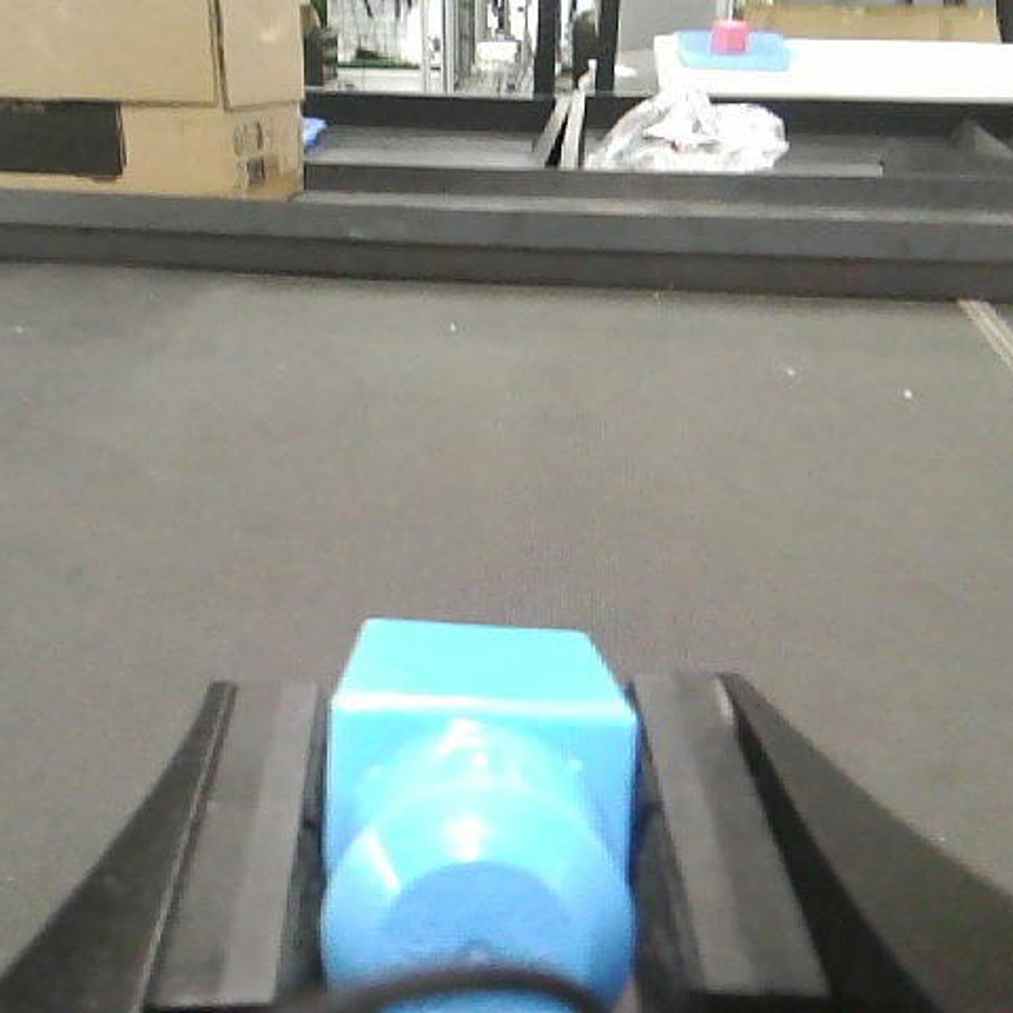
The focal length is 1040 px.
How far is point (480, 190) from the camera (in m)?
1.243
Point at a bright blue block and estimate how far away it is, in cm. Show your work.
Pixel: (475, 729)
Endpoints: (324, 802), (634, 821)
Apparent size = √((634 - 324)² + (821 - 802)²) = 311 px
Physical size ≈ 3.0 cm
Depth = focal length · physical size / apparent size = 1040 · 3.0 / 311 = 10.0 cm
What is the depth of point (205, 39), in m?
1.013
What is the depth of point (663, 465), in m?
0.761
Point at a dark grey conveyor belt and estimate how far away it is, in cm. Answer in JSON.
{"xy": [427, 444], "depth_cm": 78.8}
